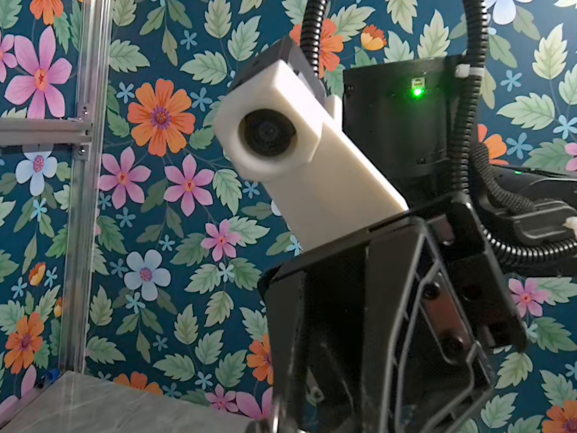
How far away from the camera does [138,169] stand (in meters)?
0.740

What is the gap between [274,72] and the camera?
0.152 m

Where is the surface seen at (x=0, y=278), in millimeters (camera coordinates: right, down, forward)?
(-413, 82, 608)

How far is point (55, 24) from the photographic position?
0.620 meters

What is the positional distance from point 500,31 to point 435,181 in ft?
1.724

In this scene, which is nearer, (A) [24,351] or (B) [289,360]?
(B) [289,360]

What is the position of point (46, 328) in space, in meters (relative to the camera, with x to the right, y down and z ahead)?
(-0.413, 0.176, 0.727)

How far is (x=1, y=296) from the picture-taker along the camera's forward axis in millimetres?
614

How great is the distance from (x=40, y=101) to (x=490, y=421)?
0.863 metres

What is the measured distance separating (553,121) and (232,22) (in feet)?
1.683

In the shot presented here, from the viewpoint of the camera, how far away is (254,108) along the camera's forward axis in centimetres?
15.8

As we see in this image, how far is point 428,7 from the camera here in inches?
25.32

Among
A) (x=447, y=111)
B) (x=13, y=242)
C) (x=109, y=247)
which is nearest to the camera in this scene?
(x=447, y=111)

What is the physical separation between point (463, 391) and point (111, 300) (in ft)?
2.467

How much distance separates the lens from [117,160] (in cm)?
74.2

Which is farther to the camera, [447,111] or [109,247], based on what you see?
[109,247]

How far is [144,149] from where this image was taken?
0.733m

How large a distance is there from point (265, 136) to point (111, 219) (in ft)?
2.205

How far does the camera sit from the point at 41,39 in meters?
0.596

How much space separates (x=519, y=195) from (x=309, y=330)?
0.535 feet

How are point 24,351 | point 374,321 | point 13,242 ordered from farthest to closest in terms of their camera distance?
1. point 24,351
2. point 13,242
3. point 374,321

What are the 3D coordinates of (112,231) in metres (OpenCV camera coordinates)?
(-0.318, 0.024, 0.766)

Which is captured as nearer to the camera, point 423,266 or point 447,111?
point 423,266
